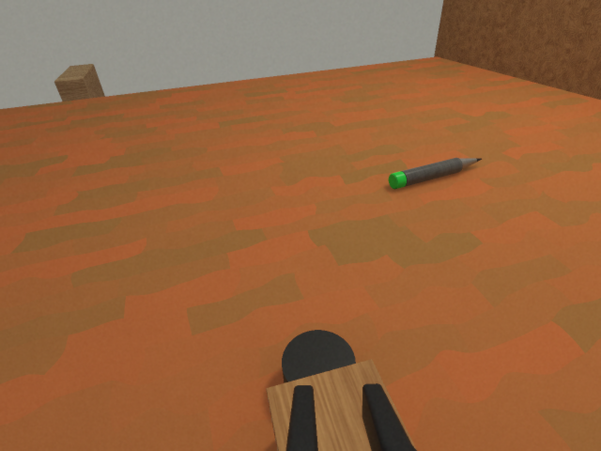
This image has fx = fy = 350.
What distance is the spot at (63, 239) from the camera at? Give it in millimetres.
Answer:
342mm.
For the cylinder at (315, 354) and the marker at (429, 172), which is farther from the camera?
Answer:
The marker.
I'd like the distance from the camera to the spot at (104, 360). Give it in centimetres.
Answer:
22.9cm.
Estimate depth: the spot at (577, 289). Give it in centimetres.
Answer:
26.3cm.
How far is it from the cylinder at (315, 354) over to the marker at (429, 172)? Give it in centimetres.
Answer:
27.2cm.
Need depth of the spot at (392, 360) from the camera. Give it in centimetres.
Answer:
22.1cm.
